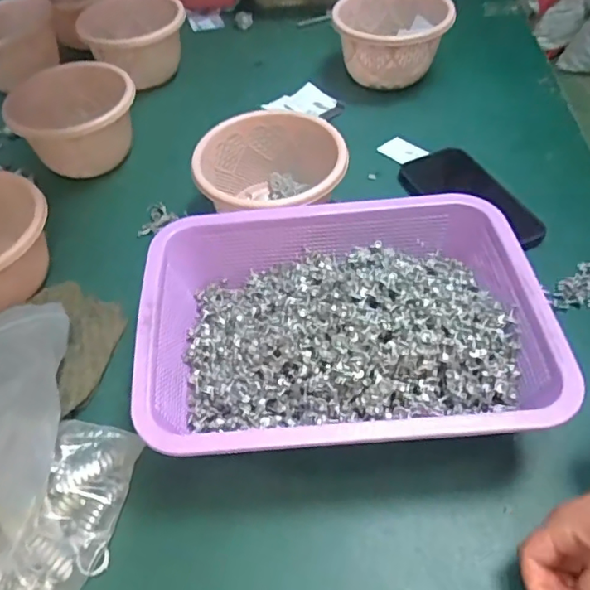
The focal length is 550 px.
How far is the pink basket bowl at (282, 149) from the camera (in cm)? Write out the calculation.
Opposite edges: (191, 166), (348, 151)
Physical span ≈ 16.2 cm
Apparent span = √((348 − 191)² + (166 − 151)²) = 158 px
Depth = focal length × physical span ÷ apparent span = 550 × 16.2 ÷ 158 = 56.4 cm
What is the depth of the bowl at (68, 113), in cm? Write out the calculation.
Opposite edges: (3, 119), (131, 119)
Physical span ≈ 15.3 cm
Apparent span = 131 − 3 = 128 px
Depth = focal length × physical span ÷ apparent span = 550 × 15.3 ÷ 128 = 65.7 cm
